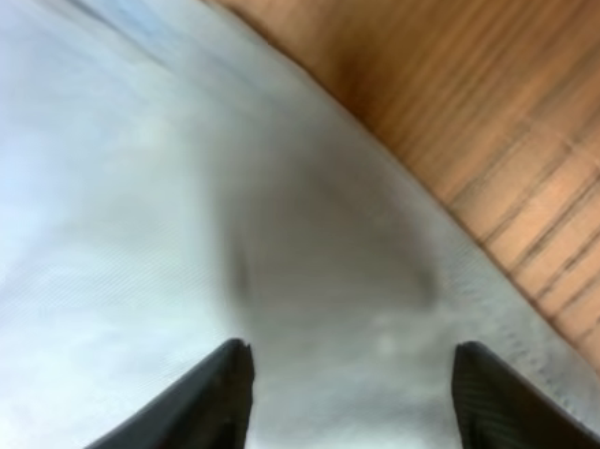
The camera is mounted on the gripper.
the pale T-shirt at (x=123, y=204) along-axis offset from the fingertips: 22 mm
side offset from the gripper to the pale T-shirt at (x=123, y=204): 54 mm left
